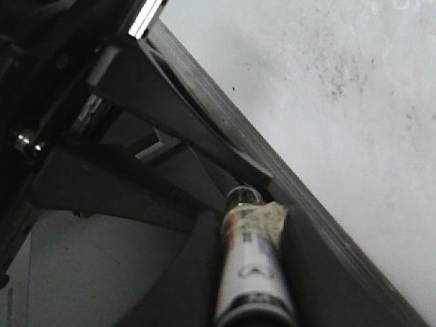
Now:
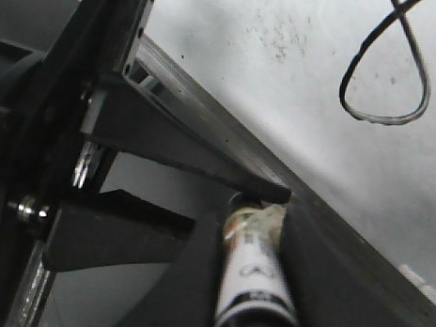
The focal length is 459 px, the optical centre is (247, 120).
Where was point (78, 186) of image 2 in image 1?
moved
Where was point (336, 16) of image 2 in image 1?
[401, 59]
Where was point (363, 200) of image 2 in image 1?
[399, 242]
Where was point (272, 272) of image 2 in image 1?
moved
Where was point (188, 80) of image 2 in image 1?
[234, 111]
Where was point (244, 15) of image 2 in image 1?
[307, 53]
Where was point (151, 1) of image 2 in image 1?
moved
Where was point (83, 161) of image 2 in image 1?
moved
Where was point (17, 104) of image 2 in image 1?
moved
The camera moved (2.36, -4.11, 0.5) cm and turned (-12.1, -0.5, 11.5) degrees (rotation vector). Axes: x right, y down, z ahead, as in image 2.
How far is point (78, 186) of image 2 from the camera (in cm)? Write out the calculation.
Match in image 1: it moved, so can't triangulate
Depth ~ 16.9 cm
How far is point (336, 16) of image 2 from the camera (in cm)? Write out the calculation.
Match in image 1: (401, 59)
Lens distortion: small
Without the rotation = (401, 59) rotated by (12.1, 0.5, -11.5) degrees = (389, -76)
Parallax in y = -76 - 16 = -92 px
Pixels from centre = -76 - 120 = -196 px
Depth = (focal length * move down - pixels from centre * move ahead) / parallax = (459 * (-4.11) - (-196) * 0.5) / (-92) = (-1886.49 - (-98)) / (-92) = -1788.49 / (-92) = 19.4 cm
